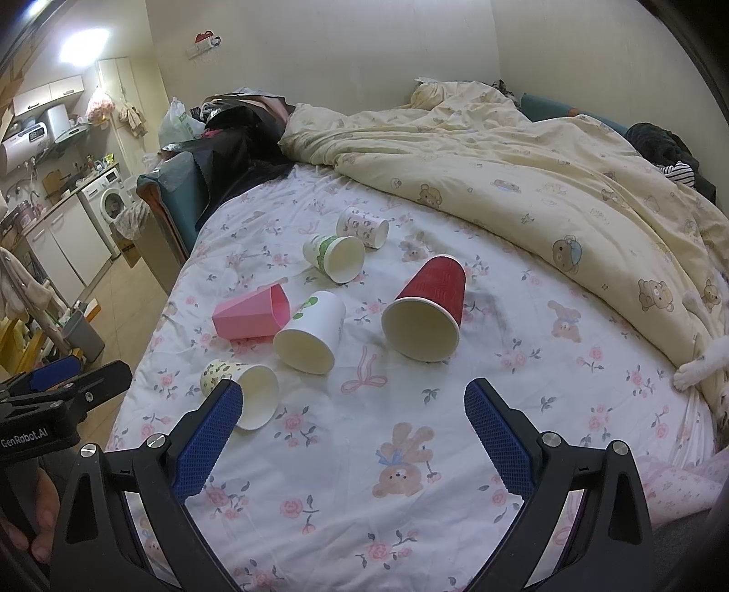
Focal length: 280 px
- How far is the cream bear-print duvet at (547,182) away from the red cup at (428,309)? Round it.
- about 45 cm
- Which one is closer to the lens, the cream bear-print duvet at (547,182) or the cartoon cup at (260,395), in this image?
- the cartoon cup
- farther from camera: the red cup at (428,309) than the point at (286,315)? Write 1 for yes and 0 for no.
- 0
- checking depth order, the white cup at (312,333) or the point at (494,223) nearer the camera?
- the white cup at (312,333)
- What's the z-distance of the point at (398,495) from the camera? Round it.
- about 20 cm
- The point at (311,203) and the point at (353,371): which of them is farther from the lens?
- the point at (311,203)
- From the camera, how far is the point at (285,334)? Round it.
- about 29 cm
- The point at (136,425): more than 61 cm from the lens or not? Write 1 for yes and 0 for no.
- 0
